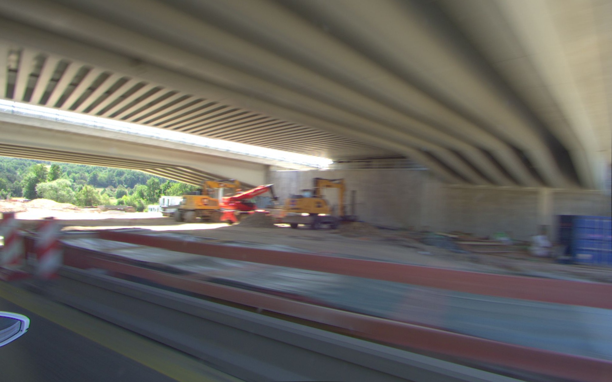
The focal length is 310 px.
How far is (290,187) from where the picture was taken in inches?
1430

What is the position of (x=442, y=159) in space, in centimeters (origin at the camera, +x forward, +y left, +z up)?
(2086, -905, 240)

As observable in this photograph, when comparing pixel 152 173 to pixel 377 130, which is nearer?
pixel 377 130

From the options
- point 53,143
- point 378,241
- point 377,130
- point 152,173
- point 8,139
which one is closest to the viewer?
point 377,130

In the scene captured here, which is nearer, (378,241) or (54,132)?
(378,241)

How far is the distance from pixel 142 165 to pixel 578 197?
39.7 m

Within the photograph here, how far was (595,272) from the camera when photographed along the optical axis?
610 inches

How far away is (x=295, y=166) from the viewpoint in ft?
132

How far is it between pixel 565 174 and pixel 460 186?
7.02m

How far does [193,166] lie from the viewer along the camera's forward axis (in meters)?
32.5

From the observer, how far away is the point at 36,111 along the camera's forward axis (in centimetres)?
2265

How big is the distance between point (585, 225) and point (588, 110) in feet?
21.1

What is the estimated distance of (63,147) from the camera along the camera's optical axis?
80.2 ft

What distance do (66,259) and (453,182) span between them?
26.4 meters

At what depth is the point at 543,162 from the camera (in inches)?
728

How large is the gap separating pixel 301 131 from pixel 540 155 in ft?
47.1

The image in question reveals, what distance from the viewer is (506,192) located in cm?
2515

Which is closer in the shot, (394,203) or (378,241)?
(378,241)

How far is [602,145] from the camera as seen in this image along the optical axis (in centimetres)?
2022

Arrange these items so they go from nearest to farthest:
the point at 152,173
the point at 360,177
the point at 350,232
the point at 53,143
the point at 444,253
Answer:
the point at 444,253, the point at 350,232, the point at 53,143, the point at 360,177, the point at 152,173

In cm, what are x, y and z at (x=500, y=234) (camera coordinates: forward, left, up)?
(2168, -1349, -251)

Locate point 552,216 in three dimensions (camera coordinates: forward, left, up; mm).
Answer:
(23538, -18510, -1416)

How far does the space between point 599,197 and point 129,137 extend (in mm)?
36579
